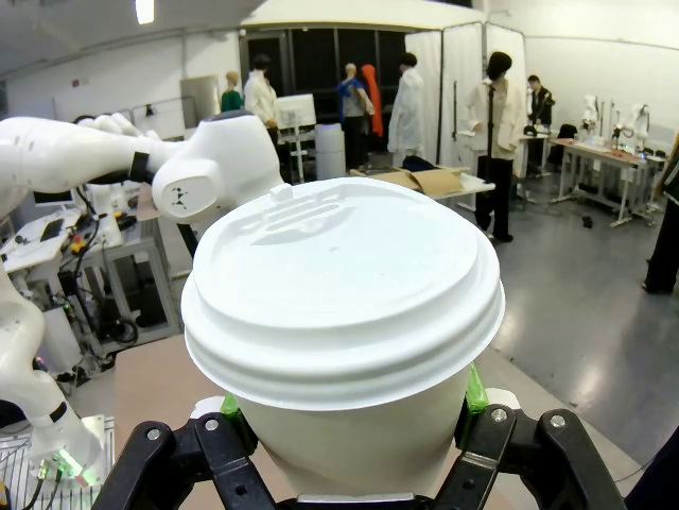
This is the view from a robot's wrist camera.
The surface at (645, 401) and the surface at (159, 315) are 3.1 m apart.
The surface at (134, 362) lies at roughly 0.9 m from the camera.
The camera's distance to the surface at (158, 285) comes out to 2.1 m.
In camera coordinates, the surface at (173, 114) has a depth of 5.4 m.
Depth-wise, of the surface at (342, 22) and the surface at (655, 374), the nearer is the surface at (655, 374).
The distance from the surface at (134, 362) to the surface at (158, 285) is 1.4 m.
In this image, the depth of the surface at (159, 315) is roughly 2.4 m.
